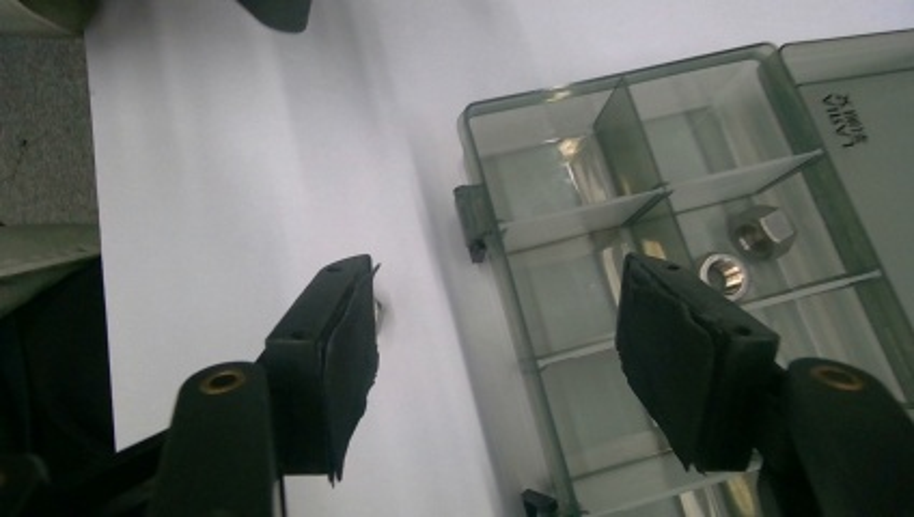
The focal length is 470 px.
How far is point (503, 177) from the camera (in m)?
0.214
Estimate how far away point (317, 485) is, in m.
0.184
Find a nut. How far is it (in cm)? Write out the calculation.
Pixel: (764, 231)
Edges: (750, 208), (775, 258)
Apparent span = √((775 - 750)² + (258 - 208)²) = 56 px
Real span ≈ 2.3 cm
Distance from the camera = focal length × real span / apparent span = 470 × 2.3 / 56 = 19.3 cm
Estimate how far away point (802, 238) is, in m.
0.206
